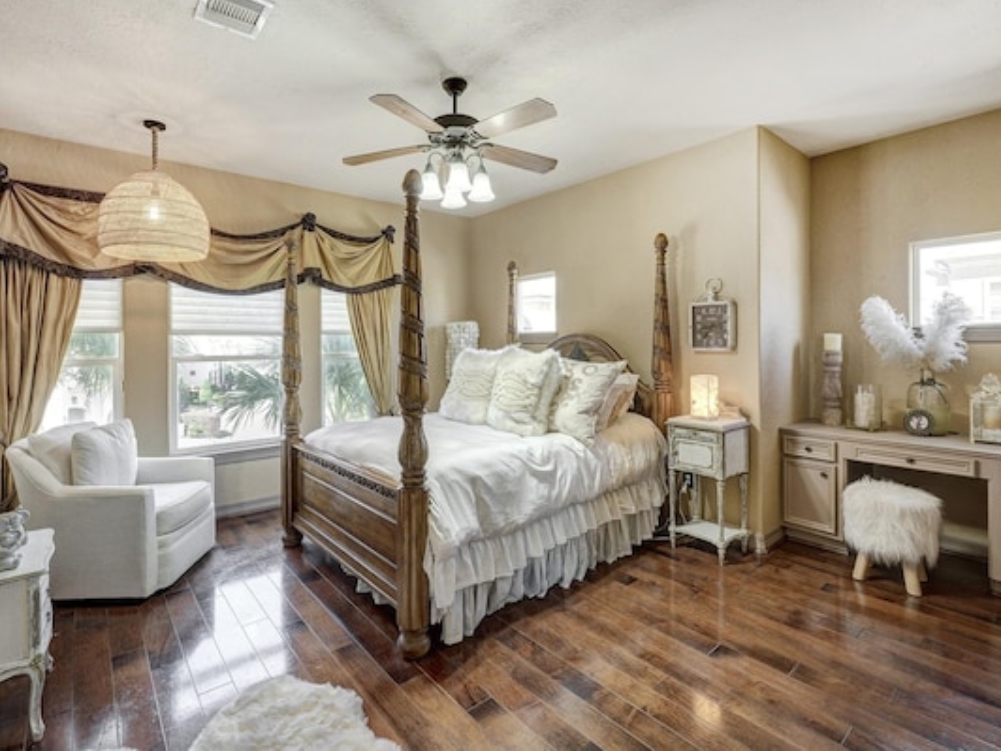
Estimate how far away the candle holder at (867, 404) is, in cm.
340.5
